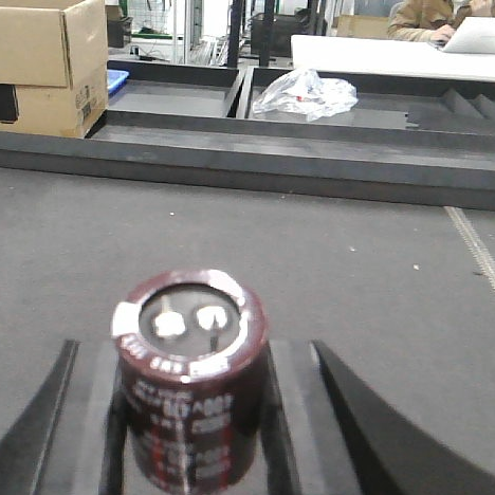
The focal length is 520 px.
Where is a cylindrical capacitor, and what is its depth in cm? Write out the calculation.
Location: (189, 330)
Endpoints: (125, 394), (266, 370)
Apparent size = √((266 − 125)² + (394 − 370)²) = 143 px
Physical size ≈ 2.7 cm
Distance from the camera = focal length × physical size ÷ apparent size = 520 × 2.7 ÷ 143 = 9.8 cm
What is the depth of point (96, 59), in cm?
112.3
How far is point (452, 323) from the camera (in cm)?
68.7
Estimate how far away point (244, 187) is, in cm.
99.5
